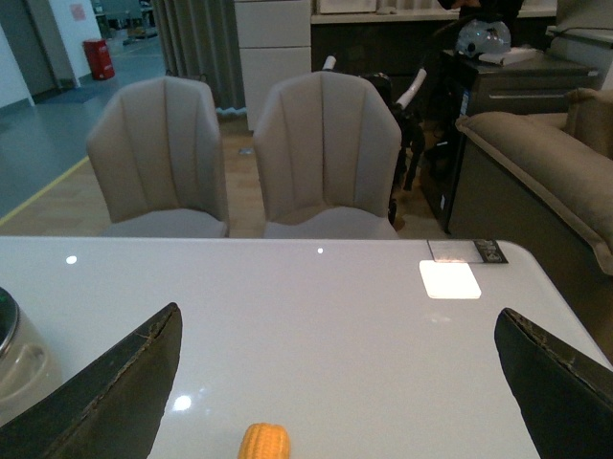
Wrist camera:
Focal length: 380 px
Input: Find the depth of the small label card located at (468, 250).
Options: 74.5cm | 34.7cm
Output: 74.5cm
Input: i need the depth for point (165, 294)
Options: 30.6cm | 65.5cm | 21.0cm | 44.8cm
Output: 65.5cm
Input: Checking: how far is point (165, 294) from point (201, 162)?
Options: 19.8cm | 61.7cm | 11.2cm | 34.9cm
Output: 61.7cm
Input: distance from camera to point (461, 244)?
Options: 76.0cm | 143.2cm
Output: 76.0cm
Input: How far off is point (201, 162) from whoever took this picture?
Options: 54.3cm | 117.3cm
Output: 117.3cm
